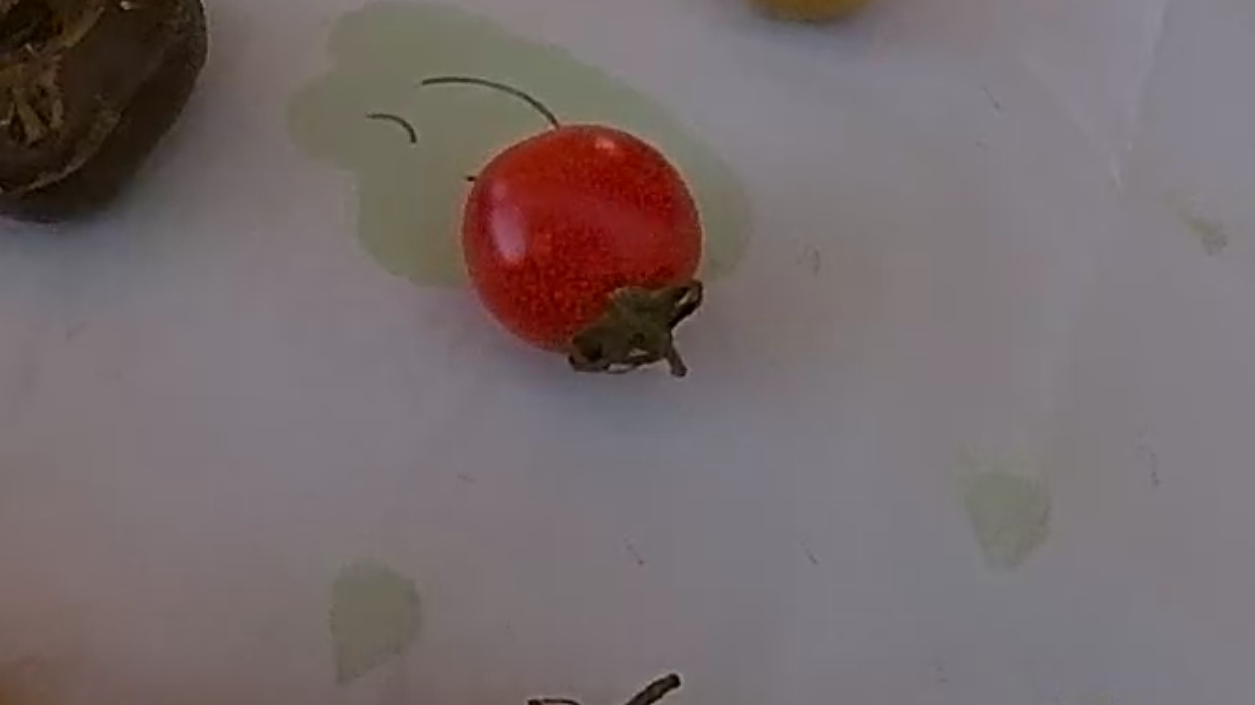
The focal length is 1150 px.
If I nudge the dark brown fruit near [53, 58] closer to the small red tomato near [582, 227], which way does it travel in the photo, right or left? right
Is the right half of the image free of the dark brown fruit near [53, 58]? yes
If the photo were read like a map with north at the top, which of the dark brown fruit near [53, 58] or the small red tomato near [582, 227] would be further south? the small red tomato
